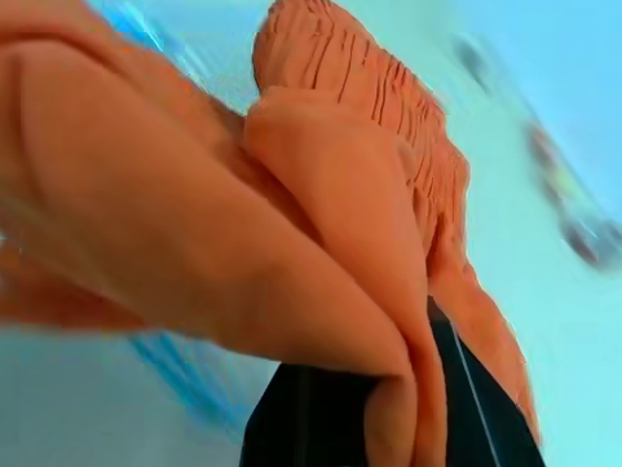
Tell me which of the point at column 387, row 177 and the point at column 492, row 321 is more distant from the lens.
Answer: the point at column 492, row 321
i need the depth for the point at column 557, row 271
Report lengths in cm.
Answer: about 47.9 cm
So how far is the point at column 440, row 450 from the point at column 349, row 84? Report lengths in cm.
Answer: about 8.2 cm
